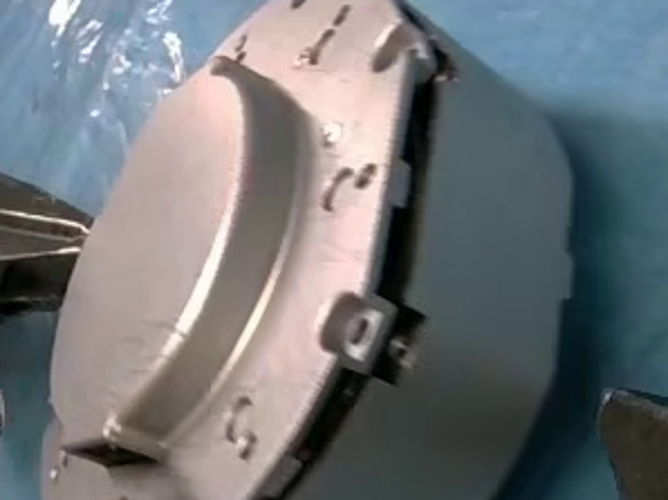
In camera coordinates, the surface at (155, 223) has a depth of 11.4 centimetres.
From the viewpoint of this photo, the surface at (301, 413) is 9.3 centimetres away.
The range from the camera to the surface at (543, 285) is 11.1 centimetres.
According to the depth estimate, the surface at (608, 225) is 12.7 centimetres from the camera.
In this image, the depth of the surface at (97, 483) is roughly 12.0 centimetres.
